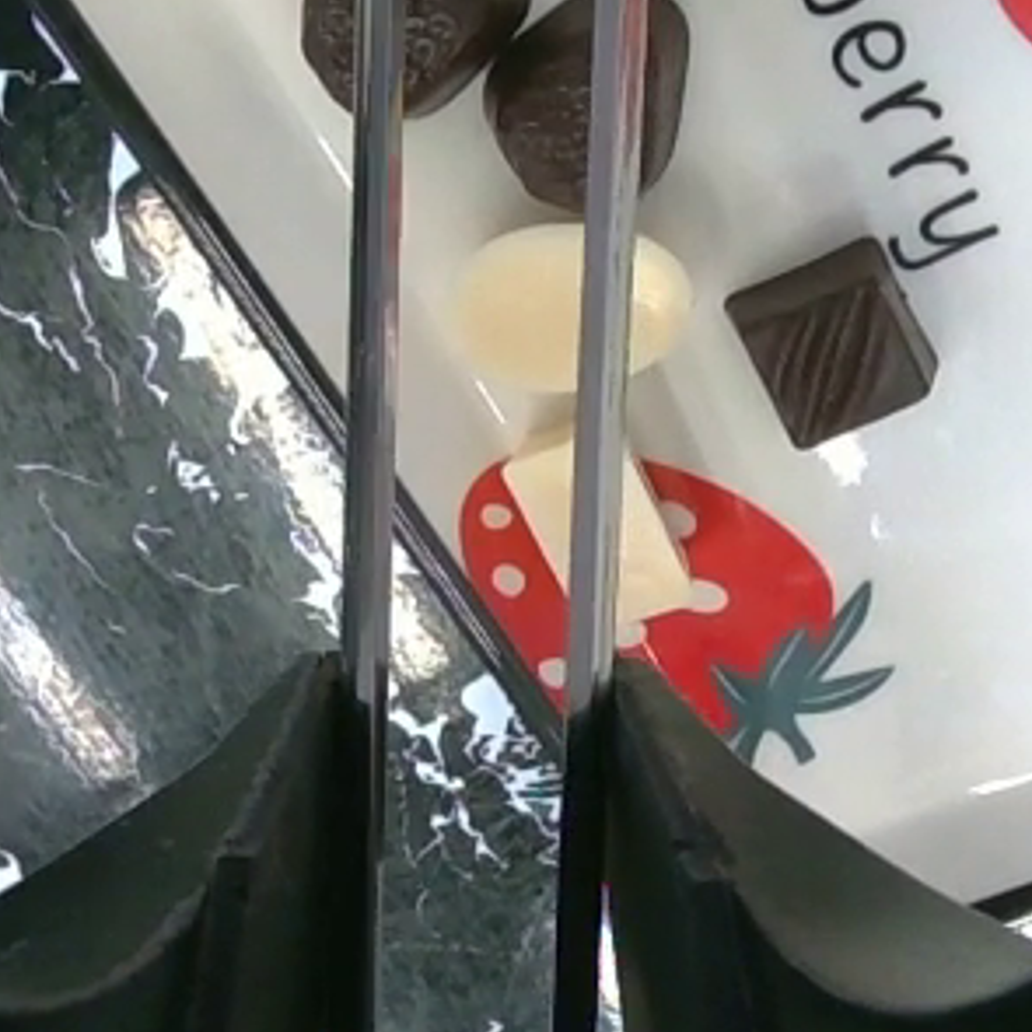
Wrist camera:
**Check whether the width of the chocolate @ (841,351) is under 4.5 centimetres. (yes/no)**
Yes.

